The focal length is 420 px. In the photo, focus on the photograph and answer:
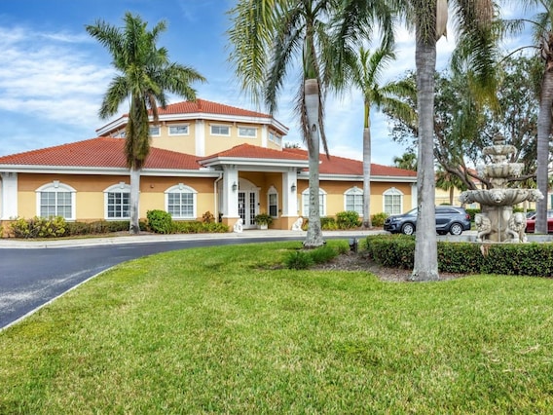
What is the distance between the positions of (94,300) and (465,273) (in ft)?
24.6

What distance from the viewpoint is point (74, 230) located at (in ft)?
76.5

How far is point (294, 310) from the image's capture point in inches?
241

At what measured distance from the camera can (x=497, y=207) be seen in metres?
10.5

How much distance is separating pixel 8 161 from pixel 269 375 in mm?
24220

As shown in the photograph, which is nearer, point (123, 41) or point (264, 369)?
point (264, 369)

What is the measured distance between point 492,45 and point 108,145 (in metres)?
25.3

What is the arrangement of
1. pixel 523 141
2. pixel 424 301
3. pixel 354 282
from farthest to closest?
pixel 523 141 → pixel 354 282 → pixel 424 301

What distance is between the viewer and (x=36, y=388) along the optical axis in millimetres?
3712

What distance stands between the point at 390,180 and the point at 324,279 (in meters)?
24.7

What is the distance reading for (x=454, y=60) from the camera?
49.4 ft

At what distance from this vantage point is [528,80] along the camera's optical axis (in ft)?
89.1

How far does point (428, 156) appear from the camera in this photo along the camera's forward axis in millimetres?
8263

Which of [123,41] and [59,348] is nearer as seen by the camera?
[59,348]

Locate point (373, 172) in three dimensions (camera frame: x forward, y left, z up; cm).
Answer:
(3145, -723, 258)

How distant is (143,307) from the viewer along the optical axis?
6500mm

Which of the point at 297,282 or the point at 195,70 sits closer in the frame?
the point at 297,282

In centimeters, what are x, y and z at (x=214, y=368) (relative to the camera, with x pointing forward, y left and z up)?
(407, 60, -157)

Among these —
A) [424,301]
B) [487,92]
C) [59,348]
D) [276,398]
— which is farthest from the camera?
[487,92]

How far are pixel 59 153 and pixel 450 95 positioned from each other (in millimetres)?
26167

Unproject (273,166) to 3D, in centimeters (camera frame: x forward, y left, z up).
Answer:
(2667, 22, 263)

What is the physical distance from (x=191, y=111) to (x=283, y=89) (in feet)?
60.6

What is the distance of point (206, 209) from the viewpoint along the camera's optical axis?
89.6 feet
